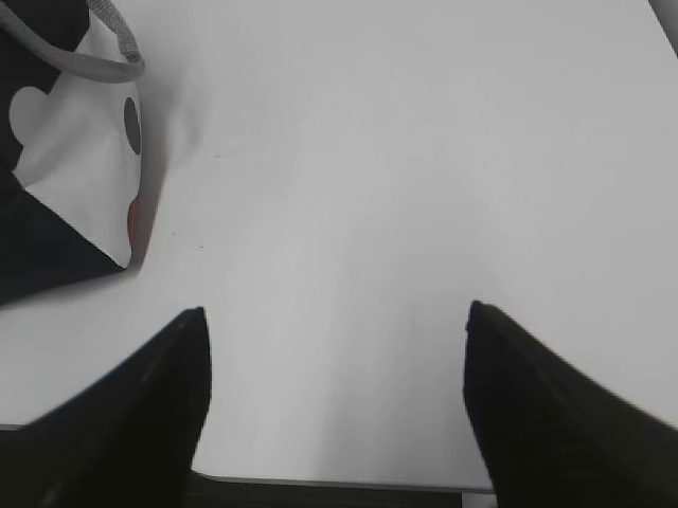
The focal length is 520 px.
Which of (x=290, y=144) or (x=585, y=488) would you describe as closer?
(x=585, y=488)

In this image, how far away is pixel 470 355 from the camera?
11.5cm

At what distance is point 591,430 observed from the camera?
0.236 feet

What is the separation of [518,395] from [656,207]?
400 millimetres

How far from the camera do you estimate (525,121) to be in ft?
1.587

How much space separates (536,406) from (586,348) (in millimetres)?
308

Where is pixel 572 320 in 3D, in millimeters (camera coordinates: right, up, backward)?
(162, -60, -368)

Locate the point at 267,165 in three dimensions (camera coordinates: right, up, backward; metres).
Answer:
(-0.066, 0.062, -0.466)

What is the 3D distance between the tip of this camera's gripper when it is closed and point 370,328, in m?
0.253

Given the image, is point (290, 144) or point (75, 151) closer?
point (75, 151)

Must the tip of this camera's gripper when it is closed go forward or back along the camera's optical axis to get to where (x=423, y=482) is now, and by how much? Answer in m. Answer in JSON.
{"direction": "forward", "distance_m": 0.191}

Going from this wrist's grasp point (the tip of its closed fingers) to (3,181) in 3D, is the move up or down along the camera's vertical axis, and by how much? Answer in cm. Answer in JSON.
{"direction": "up", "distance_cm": 5.7}

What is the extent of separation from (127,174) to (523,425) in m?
0.369

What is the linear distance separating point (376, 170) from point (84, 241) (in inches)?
9.33

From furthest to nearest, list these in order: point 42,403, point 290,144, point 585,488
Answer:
point 290,144 > point 42,403 > point 585,488

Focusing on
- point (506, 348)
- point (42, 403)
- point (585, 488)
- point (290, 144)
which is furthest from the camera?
point (290, 144)

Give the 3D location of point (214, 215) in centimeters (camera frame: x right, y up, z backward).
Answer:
(-10.6, 1.6, -43.5)

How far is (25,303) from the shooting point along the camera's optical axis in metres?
0.394

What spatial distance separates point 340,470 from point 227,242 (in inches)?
7.60

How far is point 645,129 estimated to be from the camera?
0.471 m

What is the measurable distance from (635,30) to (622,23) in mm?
15

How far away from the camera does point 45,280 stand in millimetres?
373

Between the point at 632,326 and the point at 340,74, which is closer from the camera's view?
the point at 632,326

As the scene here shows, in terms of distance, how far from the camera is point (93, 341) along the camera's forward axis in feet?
1.227

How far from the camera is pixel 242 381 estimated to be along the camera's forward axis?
1.155 feet

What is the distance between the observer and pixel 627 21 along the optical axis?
0.566 metres

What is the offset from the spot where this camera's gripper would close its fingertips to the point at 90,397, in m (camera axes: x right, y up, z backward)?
(-0.038, 0.000, 0.039)
